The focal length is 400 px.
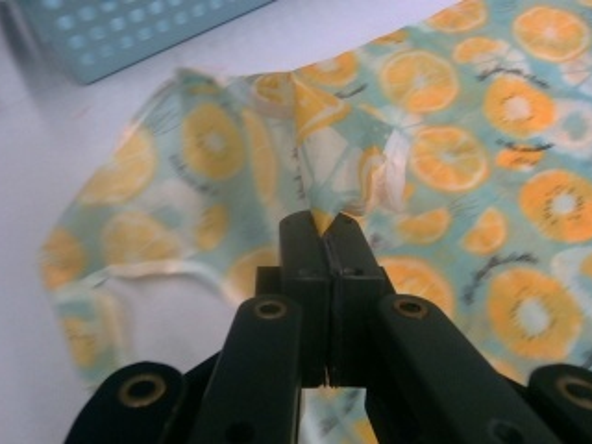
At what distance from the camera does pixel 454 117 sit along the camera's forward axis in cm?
26.6

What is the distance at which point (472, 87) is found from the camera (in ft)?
0.901

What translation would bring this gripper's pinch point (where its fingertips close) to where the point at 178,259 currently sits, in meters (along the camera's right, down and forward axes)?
(-0.072, 0.016, 0.117)

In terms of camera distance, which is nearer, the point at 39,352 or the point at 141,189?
the point at 39,352

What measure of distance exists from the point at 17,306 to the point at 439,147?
0.271 metres

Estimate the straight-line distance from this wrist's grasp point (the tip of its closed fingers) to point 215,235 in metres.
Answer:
0.129

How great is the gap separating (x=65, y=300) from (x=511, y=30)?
0.349 meters

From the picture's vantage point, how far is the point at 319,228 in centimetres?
11.2

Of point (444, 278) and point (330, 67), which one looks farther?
point (330, 67)

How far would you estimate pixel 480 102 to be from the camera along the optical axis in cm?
26.9

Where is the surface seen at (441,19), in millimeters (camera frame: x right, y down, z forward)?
(108, -151, 302)

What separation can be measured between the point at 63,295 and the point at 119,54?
0.579 ft

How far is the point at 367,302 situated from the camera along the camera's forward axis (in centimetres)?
8.0

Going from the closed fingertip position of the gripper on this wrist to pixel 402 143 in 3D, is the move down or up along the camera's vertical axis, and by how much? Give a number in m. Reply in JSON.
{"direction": "up", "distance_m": 0.057}

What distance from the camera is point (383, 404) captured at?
7.1 cm

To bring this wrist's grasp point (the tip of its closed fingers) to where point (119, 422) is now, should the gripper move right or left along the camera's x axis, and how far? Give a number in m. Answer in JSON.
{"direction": "left", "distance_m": 0.026}

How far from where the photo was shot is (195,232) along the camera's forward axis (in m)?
0.235

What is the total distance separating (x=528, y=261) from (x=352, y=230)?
0.534 ft

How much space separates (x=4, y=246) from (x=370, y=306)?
25.6cm

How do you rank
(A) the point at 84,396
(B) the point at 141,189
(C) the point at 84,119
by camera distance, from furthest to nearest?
(C) the point at 84,119 → (B) the point at 141,189 → (A) the point at 84,396

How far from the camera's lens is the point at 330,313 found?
8.2 cm

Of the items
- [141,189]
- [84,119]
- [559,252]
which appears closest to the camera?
[559,252]

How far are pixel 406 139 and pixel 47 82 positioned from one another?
271mm

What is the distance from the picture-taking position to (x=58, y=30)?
251 mm

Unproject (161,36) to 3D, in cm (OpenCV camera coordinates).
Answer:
(-10.0, -13.9, 29.5)

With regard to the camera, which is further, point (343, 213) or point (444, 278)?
point (444, 278)

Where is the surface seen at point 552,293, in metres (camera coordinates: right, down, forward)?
(0.134, 0.037, 0.215)
